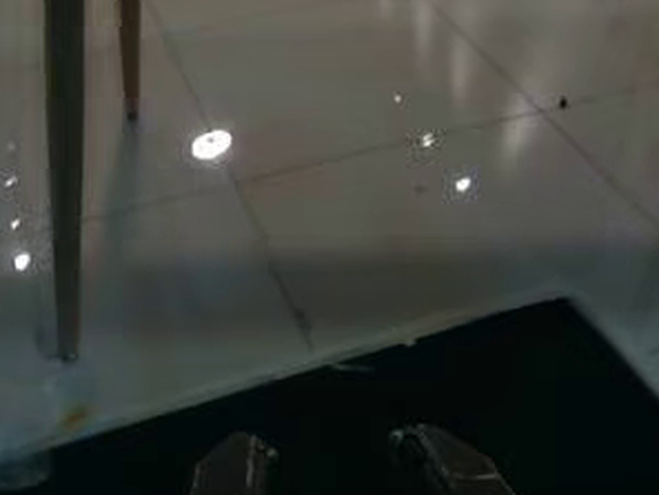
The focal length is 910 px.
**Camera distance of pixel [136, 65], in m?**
1.49

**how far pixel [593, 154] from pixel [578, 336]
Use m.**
0.40

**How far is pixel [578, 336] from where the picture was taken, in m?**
1.14

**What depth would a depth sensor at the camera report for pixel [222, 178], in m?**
1.41

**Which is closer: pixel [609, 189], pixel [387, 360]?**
pixel [387, 360]

